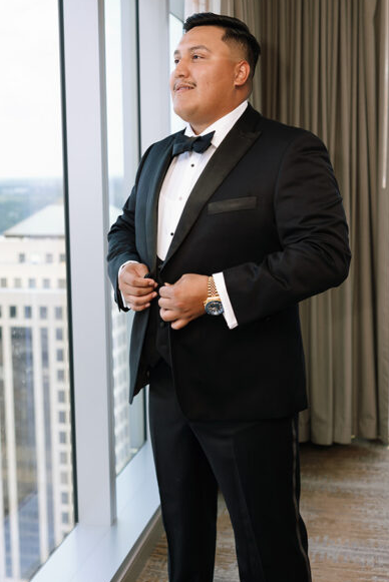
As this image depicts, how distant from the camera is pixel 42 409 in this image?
261 cm

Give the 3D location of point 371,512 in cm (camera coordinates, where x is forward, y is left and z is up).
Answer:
(318, -73, -91)

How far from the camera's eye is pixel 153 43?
313 cm

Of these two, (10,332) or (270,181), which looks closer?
(270,181)

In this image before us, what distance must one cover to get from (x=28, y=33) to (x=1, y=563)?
172 cm

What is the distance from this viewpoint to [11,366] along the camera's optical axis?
251cm

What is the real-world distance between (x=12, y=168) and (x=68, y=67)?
14.5 inches

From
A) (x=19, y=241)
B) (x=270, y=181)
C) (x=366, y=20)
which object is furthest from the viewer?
(x=366, y=20)

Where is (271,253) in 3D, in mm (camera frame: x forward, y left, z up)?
(1757, -177, 86)

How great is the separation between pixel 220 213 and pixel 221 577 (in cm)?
144

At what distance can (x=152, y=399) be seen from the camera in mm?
1981

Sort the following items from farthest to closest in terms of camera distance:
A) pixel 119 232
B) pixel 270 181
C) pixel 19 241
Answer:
pixel 19 241 > pixel 119 232 > pixel 270 181

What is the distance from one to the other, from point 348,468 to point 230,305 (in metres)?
2.27

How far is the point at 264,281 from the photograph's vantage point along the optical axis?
1.64 metres

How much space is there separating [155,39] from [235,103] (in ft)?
4.74

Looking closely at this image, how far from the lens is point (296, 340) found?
183 centimetres

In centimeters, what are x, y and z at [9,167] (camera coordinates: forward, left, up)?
(240, 59, 39)

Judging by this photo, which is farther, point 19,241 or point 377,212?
point 377,212

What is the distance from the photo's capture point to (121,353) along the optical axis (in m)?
3.06

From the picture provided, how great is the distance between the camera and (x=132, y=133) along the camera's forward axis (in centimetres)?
317

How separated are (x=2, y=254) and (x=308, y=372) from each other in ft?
6.53

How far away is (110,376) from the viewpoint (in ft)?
8.21
